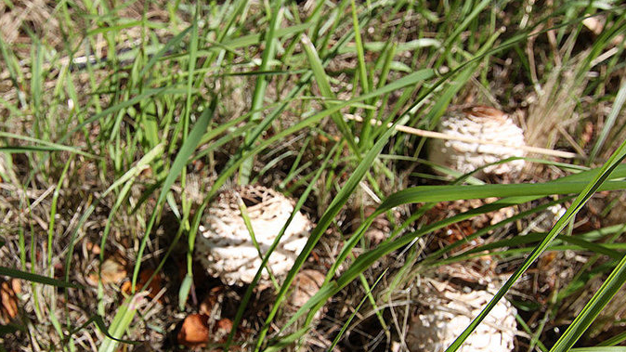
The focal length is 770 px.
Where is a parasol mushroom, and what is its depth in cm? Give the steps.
Pixel: (455, 319)
Opposite edges: (420, 312), (513, 347)
Apparent size = sqrt((513 - 420)^2 + (347 - 312)^2) = 99 px
True size ≈ 5.8 cm
Depth = focal length * true size / apparent size = 770 * 5.8 / 99 = 45.1 cm
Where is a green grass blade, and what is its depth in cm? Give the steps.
Pixel: (175, 174)
Opposite edges: (132, 281), (214, 101)
Apparent size = sqrt((214 - 132)^2 + (281 - 101)^2) = 198 px
True size ≈ 10.8 cm
Depth = focal length * true size / apparent size = 770 * 10.8 / 198 = 42.0 cm
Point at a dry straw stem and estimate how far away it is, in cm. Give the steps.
Pixel: (459, 137)
Opposite edges: (344, 117), (576, 156)
Apparent size = sqrt((576 - 344)^2 + (156 - 117)^2) = 235 px
True size ≈ 14.7 cm
Depth = focal length * true size / apparent size = 770 * 14.7 / 235 = 48.2 cm
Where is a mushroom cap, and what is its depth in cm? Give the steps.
Pixel: (236, 238)
Opposite edges: (195, 251), (306, 217)
Apparent size = sqrt((306 - 195)^2 + (251 - 217)^2) = 116 px
True size ≈ 6.8 cm
Depth = focal length * true size / apparent size = 770 * 6.8 / 116 = 45.1 cm
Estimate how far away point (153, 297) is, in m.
0.486
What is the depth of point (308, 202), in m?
0.527
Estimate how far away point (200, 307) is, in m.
0.479
